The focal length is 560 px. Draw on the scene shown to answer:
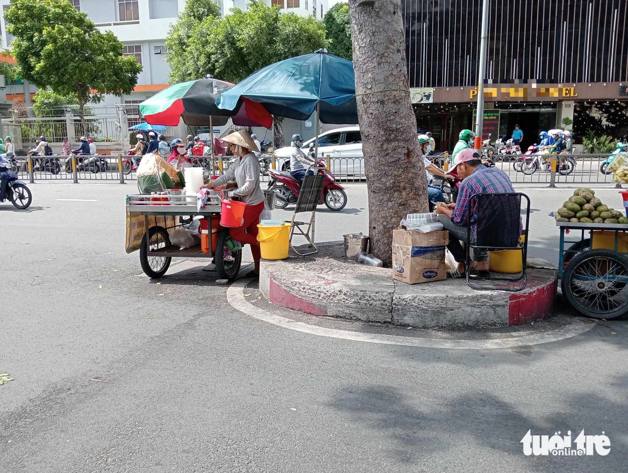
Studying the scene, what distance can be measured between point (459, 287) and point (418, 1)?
28.5 meters

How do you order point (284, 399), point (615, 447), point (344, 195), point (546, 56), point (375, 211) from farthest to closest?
1. point (546, 56)
2. point (344, 195)
3. point (375, 211)
4. point (284, 399)
5. point (615, 447)

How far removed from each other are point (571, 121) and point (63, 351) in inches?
1196

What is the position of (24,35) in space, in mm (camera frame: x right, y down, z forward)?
(-15452, -10733, 29641)

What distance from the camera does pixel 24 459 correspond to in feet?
9.90

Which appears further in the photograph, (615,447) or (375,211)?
(375,211)

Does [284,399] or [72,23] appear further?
[72,23]

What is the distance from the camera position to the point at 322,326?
5082mm

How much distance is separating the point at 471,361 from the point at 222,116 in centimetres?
635

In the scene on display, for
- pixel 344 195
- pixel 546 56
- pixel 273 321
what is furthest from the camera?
pixel 546 56

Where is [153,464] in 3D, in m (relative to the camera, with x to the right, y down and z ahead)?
(-0.85, 1.21, 2.95)

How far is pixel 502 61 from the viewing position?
29.7 metres

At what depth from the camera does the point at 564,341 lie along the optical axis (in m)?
4.70

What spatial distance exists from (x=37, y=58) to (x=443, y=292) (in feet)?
101

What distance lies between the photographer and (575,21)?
28.8 metres

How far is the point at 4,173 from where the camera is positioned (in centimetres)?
1276

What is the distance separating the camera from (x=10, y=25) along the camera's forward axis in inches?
1180

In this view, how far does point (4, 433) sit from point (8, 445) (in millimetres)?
168

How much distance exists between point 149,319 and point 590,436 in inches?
153

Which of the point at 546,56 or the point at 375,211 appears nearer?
the point at 375,211

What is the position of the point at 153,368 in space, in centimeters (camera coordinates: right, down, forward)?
(-121, 99, 419)

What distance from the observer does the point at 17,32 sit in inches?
1176

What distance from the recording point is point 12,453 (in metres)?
3.07
